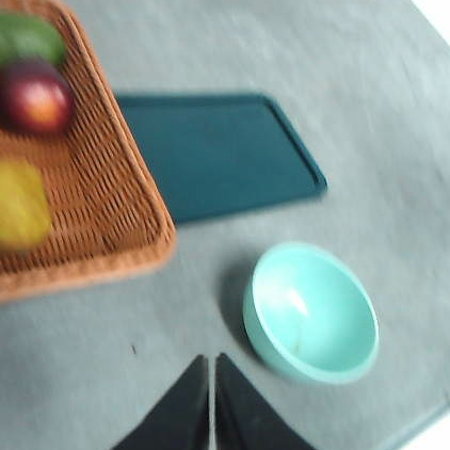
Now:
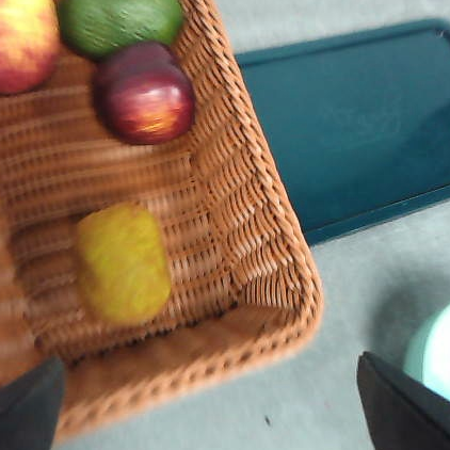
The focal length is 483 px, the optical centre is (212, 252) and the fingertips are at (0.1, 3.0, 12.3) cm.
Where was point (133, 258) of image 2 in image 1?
[20, 190]
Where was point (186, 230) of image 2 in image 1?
[65, 200]
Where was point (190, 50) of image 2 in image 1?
[70, 71]
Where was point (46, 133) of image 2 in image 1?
out of view
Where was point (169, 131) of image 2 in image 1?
[52, 120]
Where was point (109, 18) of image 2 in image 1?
[6, 41]
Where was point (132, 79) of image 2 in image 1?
[23, 77]
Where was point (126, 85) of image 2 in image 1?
[17, 81]
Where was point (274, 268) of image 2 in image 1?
[137, 218]
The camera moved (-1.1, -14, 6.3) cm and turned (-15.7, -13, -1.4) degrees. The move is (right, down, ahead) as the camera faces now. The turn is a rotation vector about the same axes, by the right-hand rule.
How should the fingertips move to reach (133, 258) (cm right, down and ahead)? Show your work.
Match in image 1: (20, 190)
Lens distortion: small
With the camera's turn undone = (20, 190) rotated by (15.7, 13, 1.4) degrees = (133, 51)
Shift in y = 51 − 258 = -207 px
Pixels from centre = 51 − 252 = -201 px
Depth = (focal length × move down − pixels from centre × move ahead) / shift = (483 × (-14) − (-201) × 6.3) / (-207) = (-6762 − (-1266.3)) / (-207) = -5495.7 / (-207) = 26.5 cm
Right of the camera = (x − centre x) × depth / focal length = (133 − 212) × 26.5 / 483 = -4.3 cm
Down from the camera = (y − centre y) × depth / focal length = (258 − 252) × 26.5 / 483 = 0.3 cm
From the fingertips = (right, down, depth) − fingertips = (-4.3, 0.3, 26.5) − (0.1, 3.0, 12.3) = (-4.4, -2.7, 14.2) cm
Would closing now pinch that exact spot? no
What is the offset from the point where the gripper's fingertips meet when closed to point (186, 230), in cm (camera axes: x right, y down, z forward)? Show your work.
Match in image 1: (65, 200)
Lens distortion: small
With the camera's turn undone = (65, 200) rotated by (15.7, 13, 1.4) degrees = (176, 61)
Shift in y = 61 − 230 = -169 px
Pixels from centre = 61 − 252 = -191 px
Depth = (focal length × move down − pixels from centre × move ahead) / shift = (483 × (-14) − (-191) × 6.3) / (-169) = (-6762 − (-1203.3)) / (-169) = -5558.7 / (-169) = 32.9 cm
Right of the camera = (x − centre x) × depth / focal length = (186 − 212) × 32.9 / 483 = -1.8 cm
Down from the camera = (y − centre y) × depth / focal length = (230 − 252) × 32.9 / 483 = -1.5 cm
From the fingertips = (right, down, depth) − fingertips = (-1.8, -1.5, 32.9) − (0.1, 3.0, 12.3) = (-1.9, -4.5, 20.6) cm
Would closing now pinch that exact spot? no
